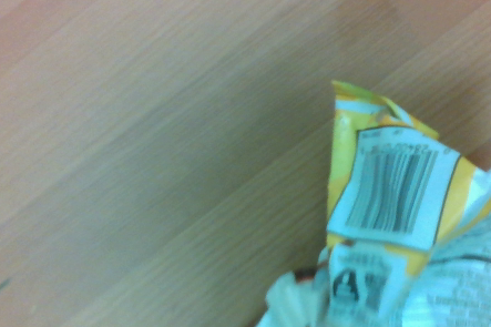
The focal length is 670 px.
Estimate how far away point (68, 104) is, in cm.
21.5
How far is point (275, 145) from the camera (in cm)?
22.1
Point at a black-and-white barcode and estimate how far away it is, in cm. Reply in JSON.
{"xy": [394, 176], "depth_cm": 16.5}
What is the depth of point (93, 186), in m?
0.217
